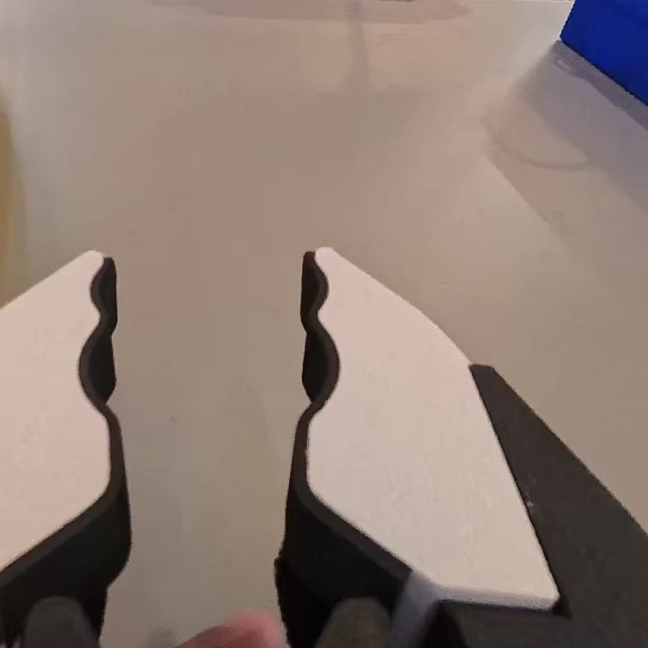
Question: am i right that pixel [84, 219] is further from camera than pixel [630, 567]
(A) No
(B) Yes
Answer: B

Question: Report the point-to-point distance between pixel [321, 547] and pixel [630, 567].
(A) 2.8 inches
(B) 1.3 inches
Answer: B

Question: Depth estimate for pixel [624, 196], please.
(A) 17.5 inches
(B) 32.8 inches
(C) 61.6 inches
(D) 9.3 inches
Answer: A

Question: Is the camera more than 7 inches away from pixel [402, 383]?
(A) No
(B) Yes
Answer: A

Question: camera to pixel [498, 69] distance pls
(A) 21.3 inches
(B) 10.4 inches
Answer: A

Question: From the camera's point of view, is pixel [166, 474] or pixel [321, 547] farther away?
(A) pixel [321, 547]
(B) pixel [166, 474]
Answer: B

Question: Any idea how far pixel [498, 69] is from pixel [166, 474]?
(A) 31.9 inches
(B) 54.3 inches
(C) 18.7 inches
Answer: C

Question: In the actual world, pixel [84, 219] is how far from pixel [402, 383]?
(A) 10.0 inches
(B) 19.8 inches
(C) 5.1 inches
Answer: A

